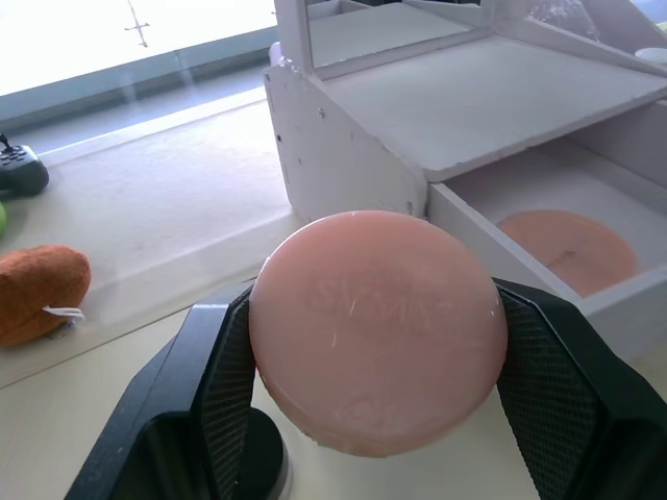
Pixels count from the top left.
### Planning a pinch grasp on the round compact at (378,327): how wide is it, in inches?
~2.1 inches

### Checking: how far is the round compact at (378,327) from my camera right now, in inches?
~3.4 inches

